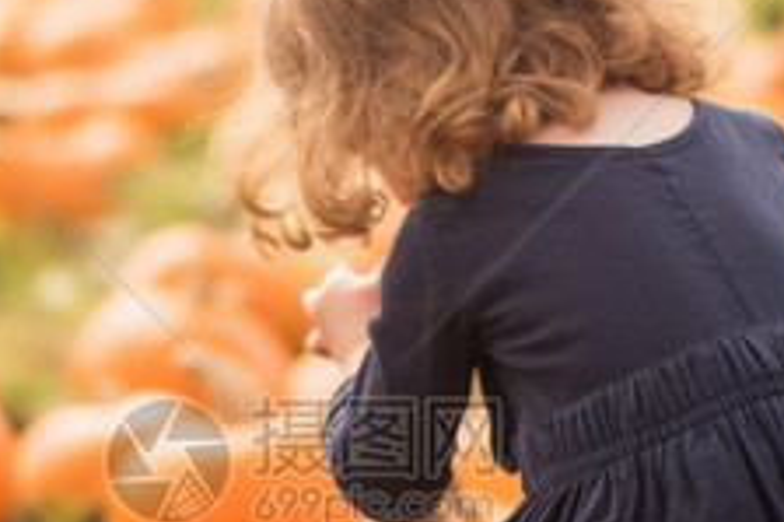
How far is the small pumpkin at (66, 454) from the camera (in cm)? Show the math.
Edge pixels: (18, 500), (130, 401)
Actual size ≈ 38.1 cm
Apparent size = √((130 − 18)² + (500 − 401)²) = 149 px
Focal length ≈ 1770 px
Distance from the camera = focal length × actual size / apparent size = 1770 × 38.1 / 149 = 452.6 cm
